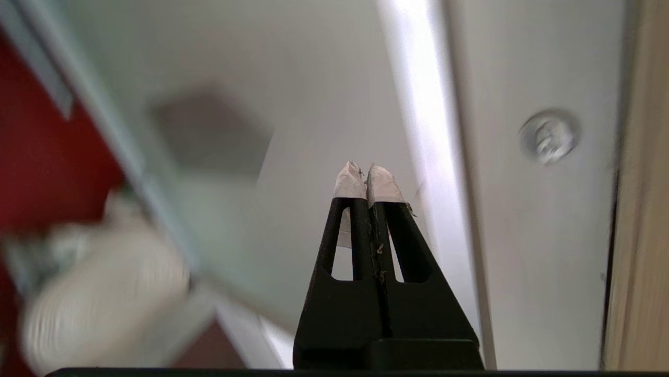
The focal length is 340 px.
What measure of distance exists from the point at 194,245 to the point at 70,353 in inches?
9.90

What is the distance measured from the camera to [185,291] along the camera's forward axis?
70.6 cm

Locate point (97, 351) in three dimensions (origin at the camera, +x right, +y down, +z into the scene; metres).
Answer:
(-0.413, 0.275, 0.579)

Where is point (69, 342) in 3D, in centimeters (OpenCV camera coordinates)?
(-44.0, 24.7, 55.3)

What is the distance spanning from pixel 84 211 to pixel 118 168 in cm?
10.6

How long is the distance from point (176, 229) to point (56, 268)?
0.191 m

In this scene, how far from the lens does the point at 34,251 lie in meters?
0.536

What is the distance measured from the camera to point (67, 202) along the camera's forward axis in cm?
64.1

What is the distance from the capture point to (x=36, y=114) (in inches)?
23.64

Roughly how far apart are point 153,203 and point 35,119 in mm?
254

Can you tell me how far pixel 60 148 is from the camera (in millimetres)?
630

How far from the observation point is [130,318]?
0.624 metres

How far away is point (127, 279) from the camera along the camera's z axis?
0.626 metres

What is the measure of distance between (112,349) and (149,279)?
0.423ft

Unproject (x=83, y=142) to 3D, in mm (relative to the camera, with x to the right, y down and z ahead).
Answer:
(-498, -96, 659)

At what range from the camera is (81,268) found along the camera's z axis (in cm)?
56.9

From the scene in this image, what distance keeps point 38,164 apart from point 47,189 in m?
0.046

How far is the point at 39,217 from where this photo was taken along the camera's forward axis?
608 millimetres
